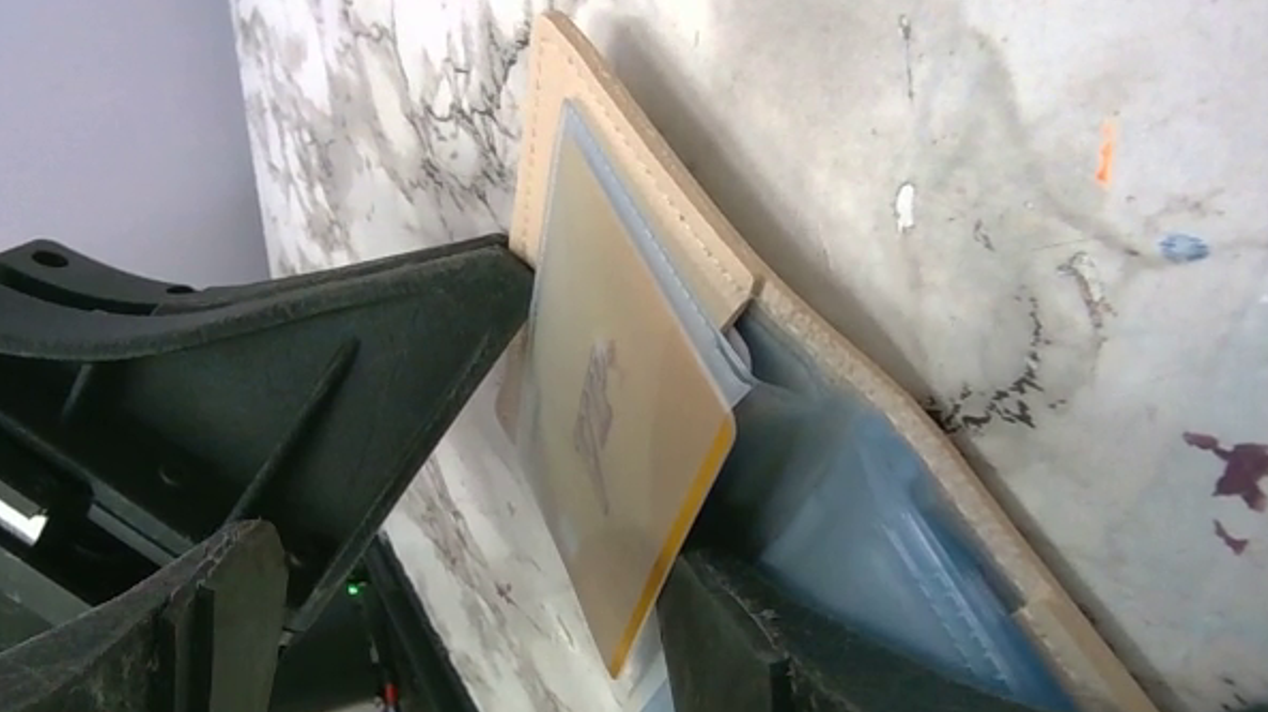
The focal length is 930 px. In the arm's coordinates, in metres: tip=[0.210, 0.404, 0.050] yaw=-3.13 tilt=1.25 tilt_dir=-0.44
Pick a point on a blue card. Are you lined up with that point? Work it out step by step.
Blue card: pixel (869, 527)
Spot straight below the gripper: (592, 515)
Offset right in the picture ≈ 0.053 m
Offset up in the picture ≈ 0.026 m
Picture right, in the arm's axes = (cos(yaw), sin(yaw)) = (cos(-3.13), sin(-3.13)) = (-1.000, -0.012)
Picture up, in the arm's axes = (-sin(yaw), cos(yaw)) = (0.012, -1.000)
Move = offset right × picture right + offset up × picture up = 0.053 × (-1.000, -0.012) + 0.026 × (0.012, -1.000) = (-0.053, -0.027) m
New position = tip + move = (0.210, 0.404) + (-0.053, -0.027) = (0.157, 0.377) m
Length of the move = √((-0.053)² + (-0.027)²) = 0.059 m
Lined up (within 0.02 m)? 0.059 ≥ 0.02, so no
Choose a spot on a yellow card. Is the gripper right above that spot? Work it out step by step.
Yellow card: pixel (612, 441)
Spot straight below the gripper: (592, 515)
Offset right in the picture ≈ 0.007 m
Offset up in the picture ≈ 0.017 m
Picture right, in the arm's axes = (cos(yaw), sin(yaw)) = (cos(-3.13), sin(-3.13)) = (-1.000, -0.012)
Picture up, in the arm's axes = (-sin(yaw), cos(yaw)) = (0.012, -1.000)
Move = offset right × picture right + offset up × picture up = 0.007 × (-1.000, -0.012) + 0.017 × (0.012, -1.000) = (-0.007, -0.017) m
New position = tip + move = (0.210, 0.404) + (-0.007, -0.017) = (0.203, 0.387) m
Length of the move = √((-0.007)² + (-0.017)²) = 0.018 m
Lined up (within 0.02 m)? 0.018 < 0.02, so yes
